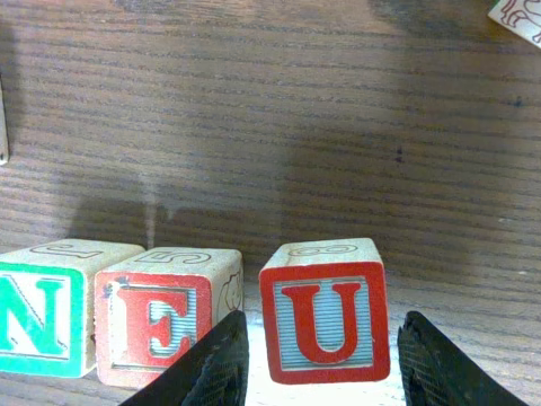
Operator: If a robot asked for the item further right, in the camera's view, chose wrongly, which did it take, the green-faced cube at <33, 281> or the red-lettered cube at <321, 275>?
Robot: the green-faced cube
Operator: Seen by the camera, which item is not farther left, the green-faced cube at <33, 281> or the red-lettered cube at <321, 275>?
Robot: the red-lettered cube
